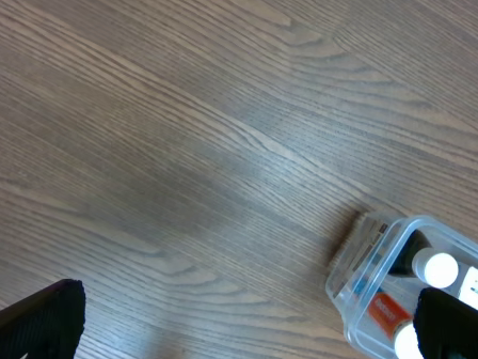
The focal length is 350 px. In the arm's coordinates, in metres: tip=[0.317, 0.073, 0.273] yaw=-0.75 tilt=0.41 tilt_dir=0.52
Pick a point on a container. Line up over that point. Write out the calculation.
Container: at (360, 278)
Spot straight below the gripper: (214, 192)
Error right in the image ≈ 0.133 m
Error up in the image ≈ -0.073 m
Image right, in the arm's axes = (cos(yaw), sin(yaw)) = (cos(-0.75), sin(-0.75)) = (0.732, -0.682)
Image up, in the arm's axes = (-sin(yaw), cos(yaw)) = (0.682, 0.732)
Move = error right * image right + error up * image up = 0.133 * (0.732, -0.682) + (-0.073) * (0.682, 0.732) = (0.048, -0.144) m
Target = tip + move = (0.317, 0.073) + (0.048, -0.144) = (0.365, -0.071) m
Length of the move = sqrt(0.048^2 + (-0.144)^2) = 0.152 m
Lined up already (within 0.02 m)? 0.152 >= 0.02, so no
